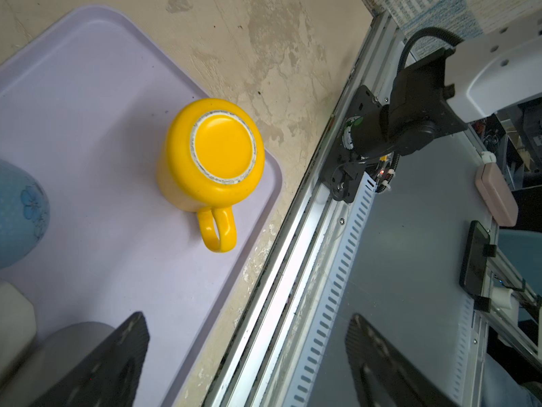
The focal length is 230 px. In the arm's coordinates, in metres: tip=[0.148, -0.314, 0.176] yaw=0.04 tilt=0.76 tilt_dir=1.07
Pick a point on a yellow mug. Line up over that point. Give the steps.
Yellow mug: at (211, 160)
Going straight down, the gripper lands at: (184, 274)
Offset right in the picture: about -0.002 m
Offset up in the picture: about 0.085 m
Picture right, in the arm's axes = (cos(yaw), sin(yaw)) = (cos(0.04), sin(0.04)) = (0.999, 0.040)
Picture up, in the arm's axes = (-sin(yaw), cos(yaw)) = (-0.040, 0.999)
Move = offset right * picture right + offset up * picture up = -0.002 * (0.999, 0.040) + 0.085 * (-0.040, 0.999) = (-0.005, 0.085) m
Goal = tip + move = (0.148, -0.314) + (-0.005, 0.085) = (0.143, -0.229) m
Distance to move = sqrt((-0.005)^2 + 0.085^2) = 0.085 m
Lined up before moving (within 0.02 m)? 0.085 >= 0.02, so no
